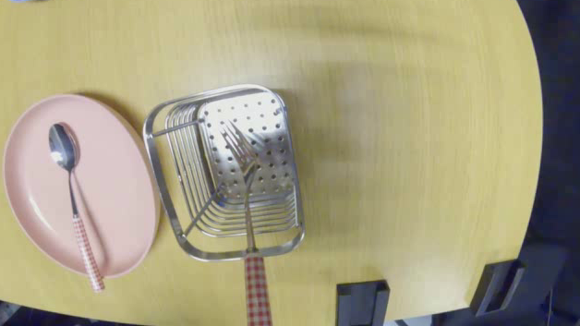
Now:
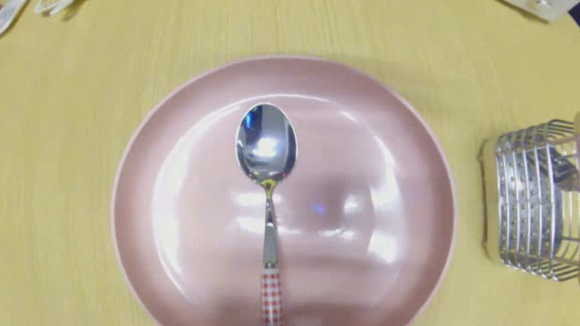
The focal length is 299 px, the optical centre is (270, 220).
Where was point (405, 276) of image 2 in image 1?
[146, 216]
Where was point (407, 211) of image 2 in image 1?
[137, 175]
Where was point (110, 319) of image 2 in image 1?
[38, 254]
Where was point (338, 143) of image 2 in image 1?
[93, 139]
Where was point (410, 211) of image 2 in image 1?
[139, 174]
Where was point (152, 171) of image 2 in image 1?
[23, 175]
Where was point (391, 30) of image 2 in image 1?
[129, 26]
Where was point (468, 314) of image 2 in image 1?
[219, 242]
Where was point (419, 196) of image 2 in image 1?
[141, 164]
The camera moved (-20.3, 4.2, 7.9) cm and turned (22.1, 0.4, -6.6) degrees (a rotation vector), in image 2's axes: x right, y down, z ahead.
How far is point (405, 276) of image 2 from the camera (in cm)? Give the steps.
Same point in image 1: (146, 216)
Lens distortion: too large to triangulate
Estimated depth ≈ 16.5 cm
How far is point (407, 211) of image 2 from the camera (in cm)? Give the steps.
Same point in image 1: (137, 175)
Lens distortion: too large to triangulate
Estimated depth ≈ 16.8 cm
